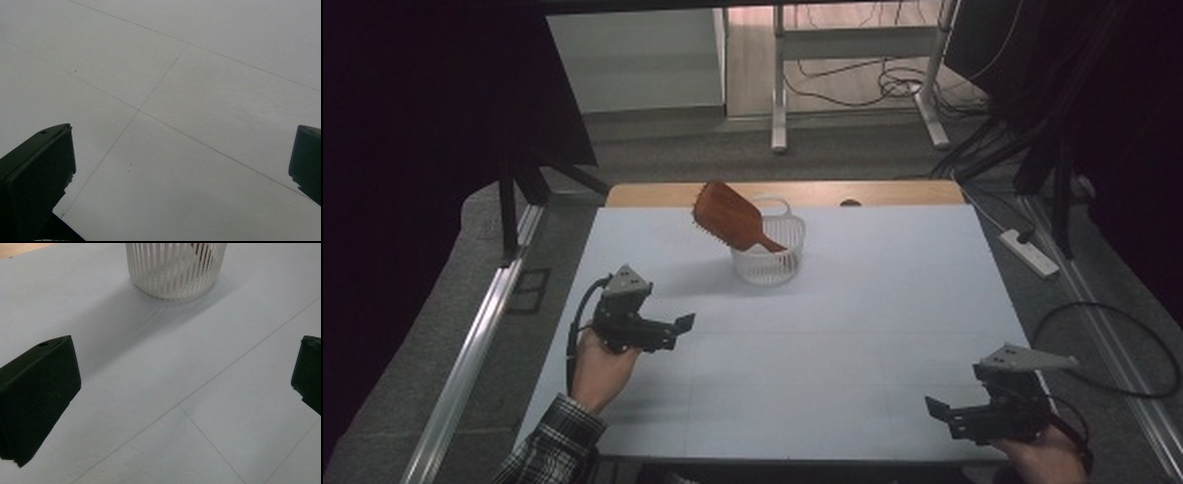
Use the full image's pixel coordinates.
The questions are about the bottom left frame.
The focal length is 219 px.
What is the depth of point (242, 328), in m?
0.258
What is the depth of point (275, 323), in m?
0.266
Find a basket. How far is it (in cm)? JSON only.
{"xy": [176, 268], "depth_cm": 23.1}
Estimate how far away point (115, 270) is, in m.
0.296
